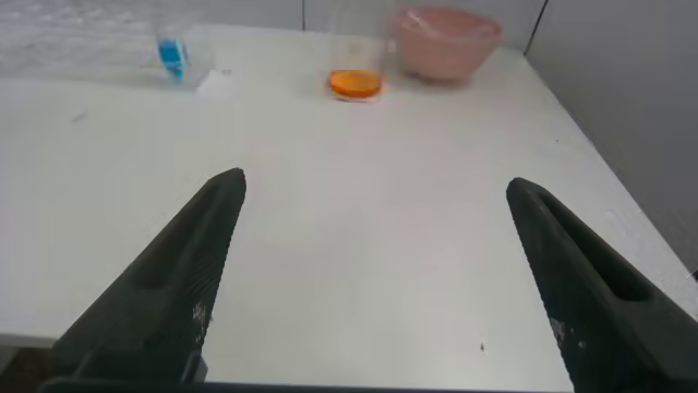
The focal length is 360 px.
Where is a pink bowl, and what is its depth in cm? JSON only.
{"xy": [440, 52], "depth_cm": 44.5}
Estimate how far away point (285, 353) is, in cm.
21.6
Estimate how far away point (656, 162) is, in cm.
60.1
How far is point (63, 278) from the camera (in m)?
0.244
